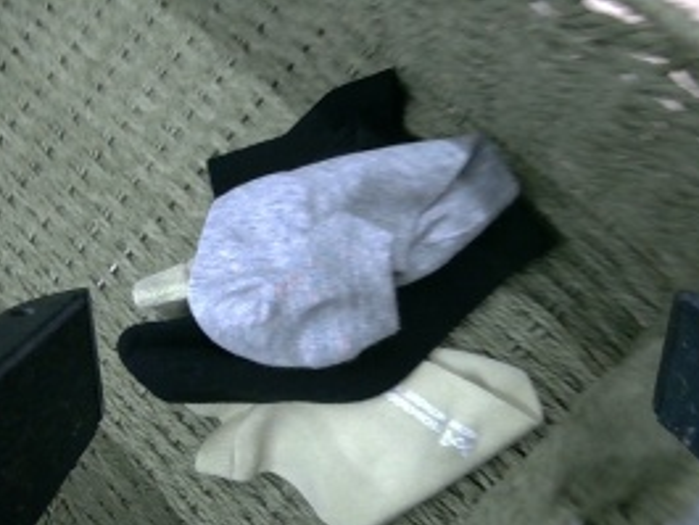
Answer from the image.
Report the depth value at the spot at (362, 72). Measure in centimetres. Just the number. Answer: 25.5
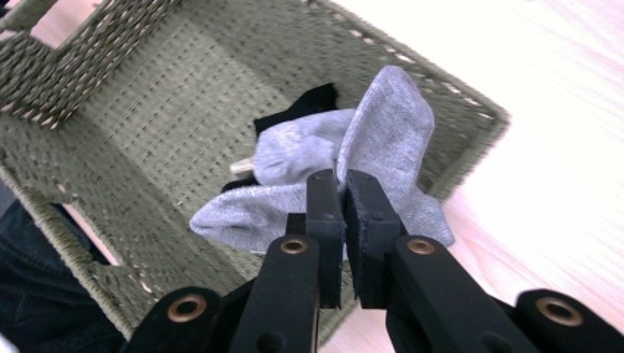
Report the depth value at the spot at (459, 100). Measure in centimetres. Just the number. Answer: 20.2
